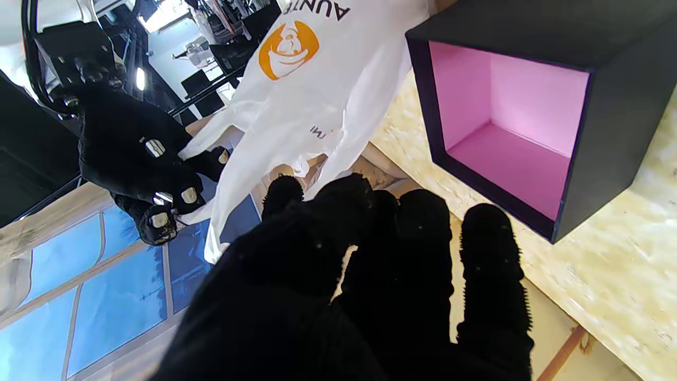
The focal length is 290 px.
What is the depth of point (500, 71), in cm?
25.0
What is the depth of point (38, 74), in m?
0.221
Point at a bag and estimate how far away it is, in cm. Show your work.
Position in the image: (318, 95)
Edge pixels: (243, 75), (357, 157)
Apparent size = sqrt((357 - 243)^2 + (157 - 75)^2) = 140 px
Actual size: about 10.9 cm
Distance from the camera = focal length * actual size / apparent size = 290 * 10.9 / 140 = 22.6 cm
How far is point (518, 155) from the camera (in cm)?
25.3
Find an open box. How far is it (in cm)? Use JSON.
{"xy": [508, 137], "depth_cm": 27.1}
